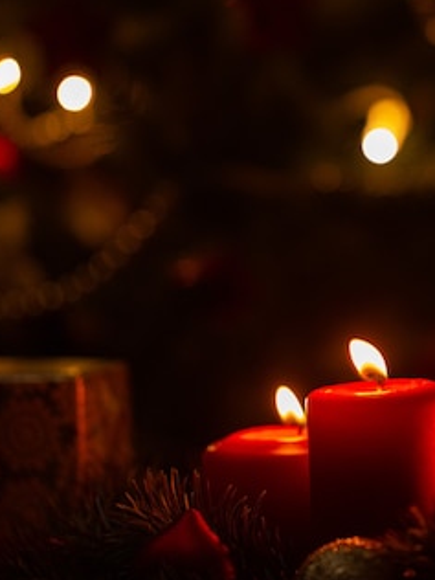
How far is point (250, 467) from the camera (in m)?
1.209
